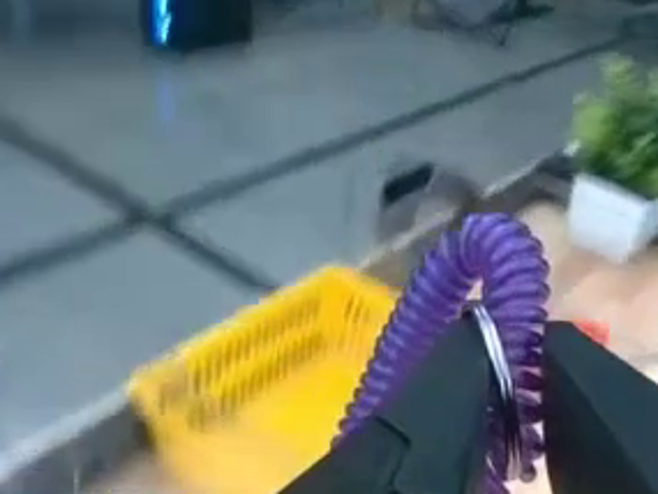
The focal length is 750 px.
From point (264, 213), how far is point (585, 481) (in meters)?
2.46

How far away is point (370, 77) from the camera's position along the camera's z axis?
3.79 meters

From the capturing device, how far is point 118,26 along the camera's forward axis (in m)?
4.07

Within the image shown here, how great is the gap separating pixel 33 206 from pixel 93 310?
1.999 ft

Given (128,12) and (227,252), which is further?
(128,12)

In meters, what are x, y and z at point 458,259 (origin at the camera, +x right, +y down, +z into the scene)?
(0.021, 0.002, 0.117)

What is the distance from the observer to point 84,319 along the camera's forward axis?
2.01m

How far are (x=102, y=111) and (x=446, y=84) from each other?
1.65 metres

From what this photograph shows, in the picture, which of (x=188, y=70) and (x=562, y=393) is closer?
(x=562, y=393)

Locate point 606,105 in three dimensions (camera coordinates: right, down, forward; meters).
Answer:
(0.225, -0.116, 0.579)

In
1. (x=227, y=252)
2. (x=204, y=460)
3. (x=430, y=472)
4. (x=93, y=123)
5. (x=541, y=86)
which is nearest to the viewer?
(x=430, y=472)

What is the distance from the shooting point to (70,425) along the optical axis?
397mm

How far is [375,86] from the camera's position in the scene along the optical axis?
12.106 feet

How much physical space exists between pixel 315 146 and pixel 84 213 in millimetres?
938

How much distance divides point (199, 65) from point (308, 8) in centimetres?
125.2

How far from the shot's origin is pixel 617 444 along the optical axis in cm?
6.8

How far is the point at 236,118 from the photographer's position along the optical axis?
126.44 inches

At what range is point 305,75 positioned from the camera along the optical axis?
12.279 feet

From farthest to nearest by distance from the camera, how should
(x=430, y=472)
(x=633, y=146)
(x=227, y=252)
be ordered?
(x=227, y=252) → (x=633, y=146) → (x=430, y=472)

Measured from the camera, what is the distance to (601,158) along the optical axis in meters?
0.58

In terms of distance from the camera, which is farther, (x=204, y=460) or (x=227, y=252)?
(x=227, y=252)

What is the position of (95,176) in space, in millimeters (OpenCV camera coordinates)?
(-774, -241, 2678)

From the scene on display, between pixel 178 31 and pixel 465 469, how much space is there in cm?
391.4
